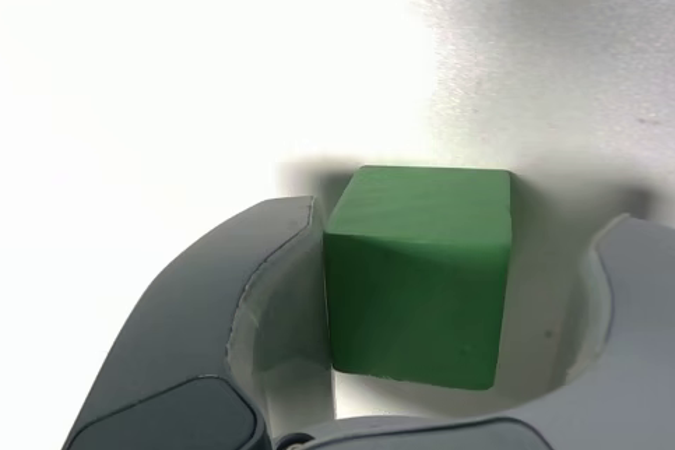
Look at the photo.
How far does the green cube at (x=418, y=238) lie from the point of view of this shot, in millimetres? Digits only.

114

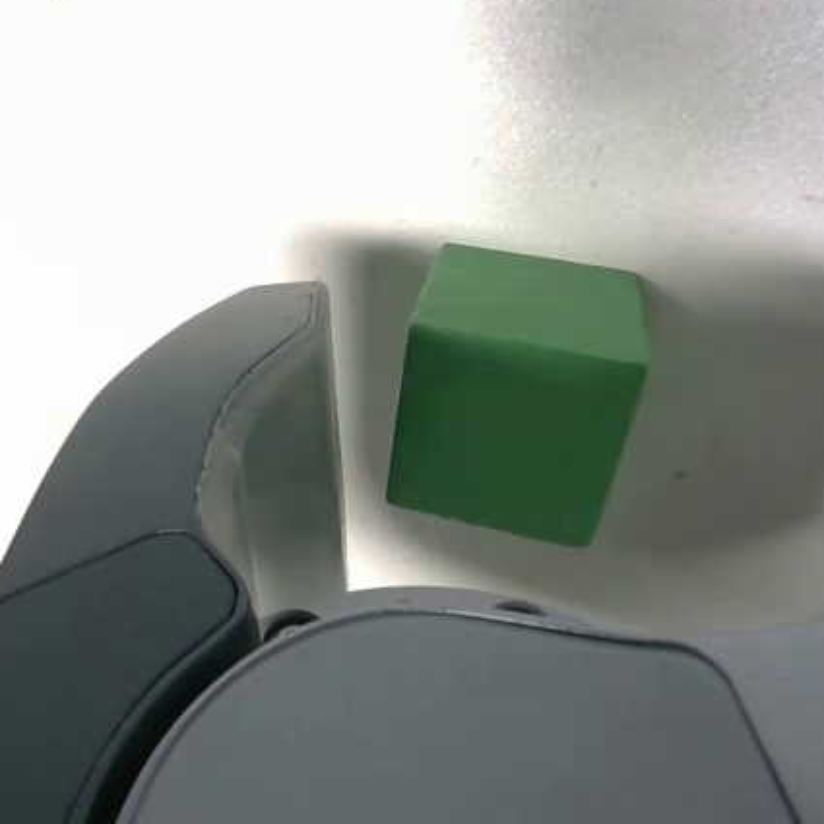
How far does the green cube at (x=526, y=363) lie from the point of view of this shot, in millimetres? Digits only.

125

